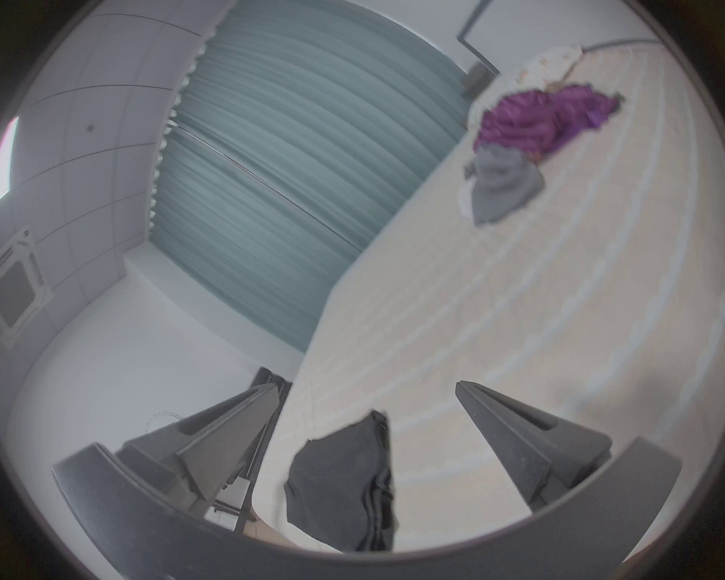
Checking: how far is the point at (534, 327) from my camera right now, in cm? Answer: 17.4
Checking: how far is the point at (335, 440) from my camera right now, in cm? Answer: 32.7
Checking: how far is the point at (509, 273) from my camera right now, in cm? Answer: 24.2
